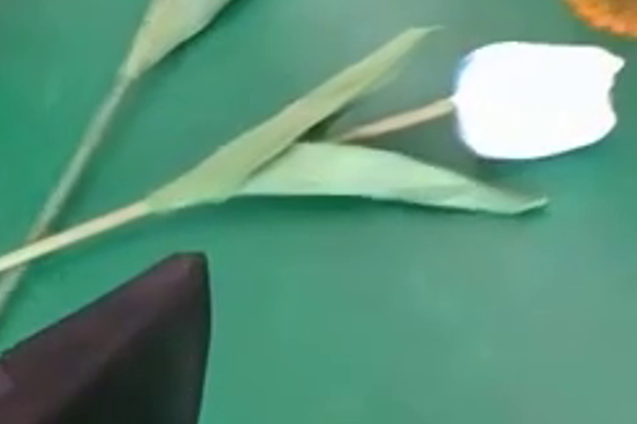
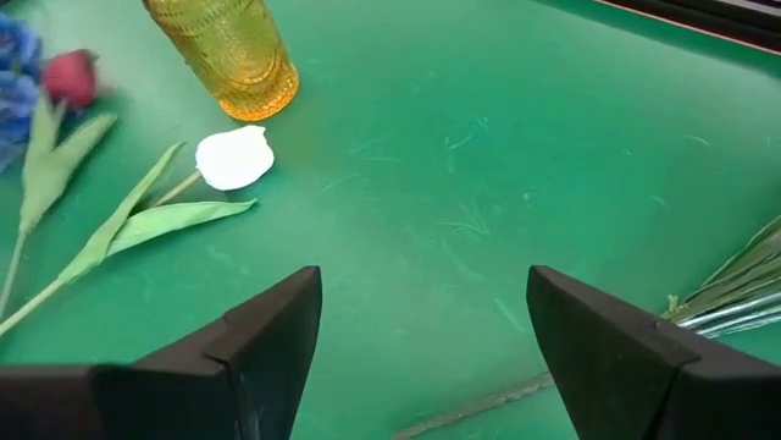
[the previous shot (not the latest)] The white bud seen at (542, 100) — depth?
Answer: About 245 mm.
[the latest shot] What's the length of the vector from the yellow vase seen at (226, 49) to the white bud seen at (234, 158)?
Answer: About 64 mm.
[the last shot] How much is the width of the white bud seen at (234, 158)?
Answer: About 47 mm.
